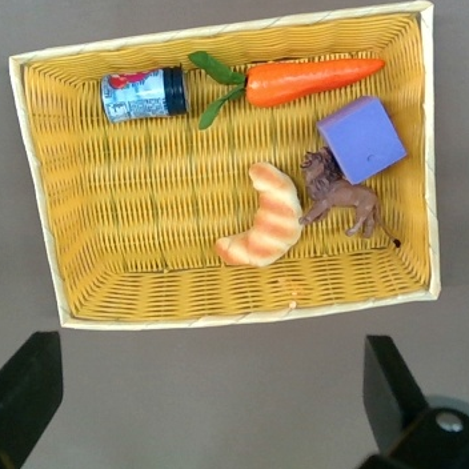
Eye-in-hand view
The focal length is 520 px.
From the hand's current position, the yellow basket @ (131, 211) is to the left.
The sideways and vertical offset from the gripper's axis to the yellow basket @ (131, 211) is 117 mm left and 42 mm down.
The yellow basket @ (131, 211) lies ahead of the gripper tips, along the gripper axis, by 395 mm.
